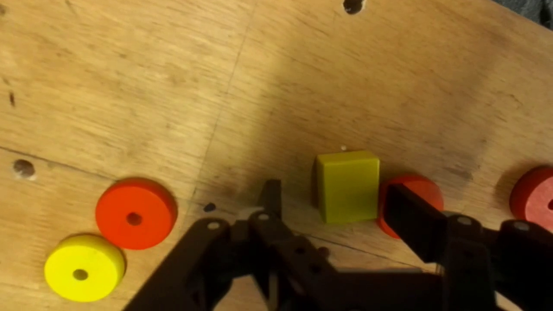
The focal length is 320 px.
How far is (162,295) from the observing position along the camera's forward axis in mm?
84

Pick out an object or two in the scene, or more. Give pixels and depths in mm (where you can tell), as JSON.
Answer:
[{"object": "red disc", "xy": [416, 190]}, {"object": "yellow block", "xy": [349, 187], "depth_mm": 152}]

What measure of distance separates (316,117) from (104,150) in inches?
4.08

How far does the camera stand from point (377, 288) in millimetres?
89

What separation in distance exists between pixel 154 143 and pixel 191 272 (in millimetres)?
81

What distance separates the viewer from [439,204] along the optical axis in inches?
6.50

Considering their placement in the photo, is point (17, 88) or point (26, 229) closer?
point (17, 88)

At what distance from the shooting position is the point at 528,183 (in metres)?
0.17

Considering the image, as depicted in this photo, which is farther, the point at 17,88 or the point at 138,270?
the point at 138,270

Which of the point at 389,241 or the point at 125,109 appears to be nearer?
the point at 125,109

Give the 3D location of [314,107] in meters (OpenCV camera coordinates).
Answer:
(0.018, -0.024, 0.154)

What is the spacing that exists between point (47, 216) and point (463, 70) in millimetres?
219

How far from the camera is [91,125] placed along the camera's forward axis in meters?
0.15

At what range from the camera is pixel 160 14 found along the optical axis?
13.6 cm

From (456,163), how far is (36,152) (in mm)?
211

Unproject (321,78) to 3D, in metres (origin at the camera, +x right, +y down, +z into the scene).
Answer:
(0.021, -0.038, 0.150)

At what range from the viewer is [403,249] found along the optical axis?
7.32 inches

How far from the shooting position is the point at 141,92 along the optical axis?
0.477 feet
